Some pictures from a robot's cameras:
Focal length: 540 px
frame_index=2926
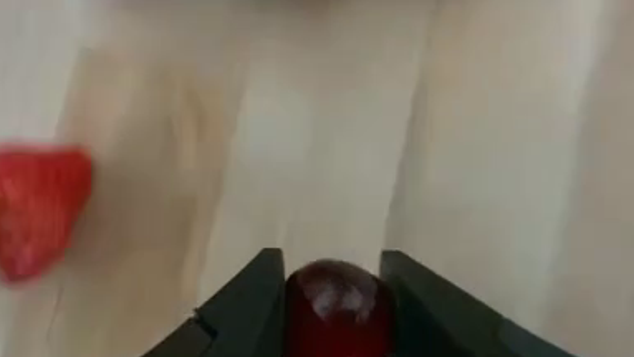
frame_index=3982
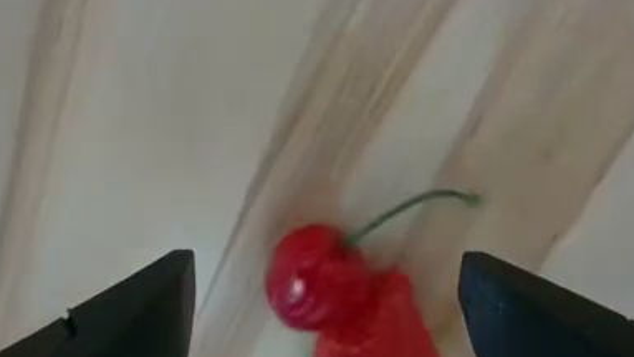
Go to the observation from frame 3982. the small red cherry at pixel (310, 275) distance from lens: 13 cm.
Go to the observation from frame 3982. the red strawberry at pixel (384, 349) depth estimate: 13 cm.
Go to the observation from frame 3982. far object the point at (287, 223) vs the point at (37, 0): The point at (287, 223).
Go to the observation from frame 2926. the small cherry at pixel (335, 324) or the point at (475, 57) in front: The small cherry at pixel (335, 324).
